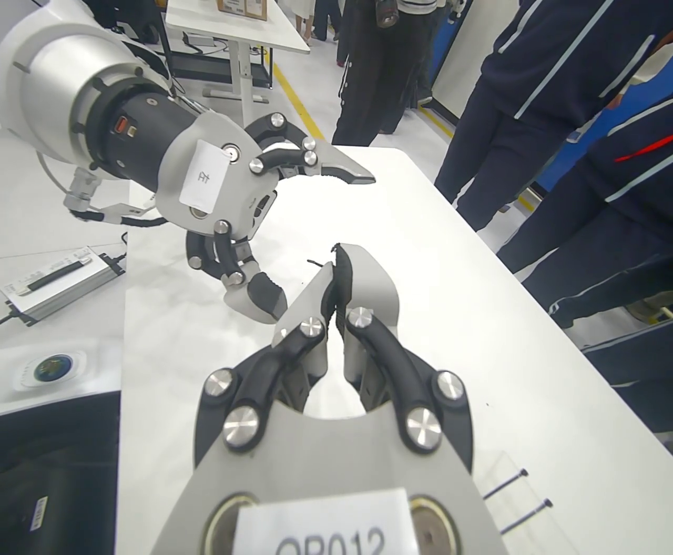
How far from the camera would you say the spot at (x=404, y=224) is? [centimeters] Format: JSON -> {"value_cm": 42.2}
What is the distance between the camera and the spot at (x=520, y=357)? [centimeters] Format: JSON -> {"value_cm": 33.1}
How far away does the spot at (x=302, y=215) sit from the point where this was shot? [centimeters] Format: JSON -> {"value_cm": 37.5}
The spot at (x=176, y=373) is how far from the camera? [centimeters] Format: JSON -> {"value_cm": 22.9}
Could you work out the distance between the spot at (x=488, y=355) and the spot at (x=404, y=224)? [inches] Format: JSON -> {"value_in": 9.5}
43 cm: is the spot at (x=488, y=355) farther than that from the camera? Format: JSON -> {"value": false}
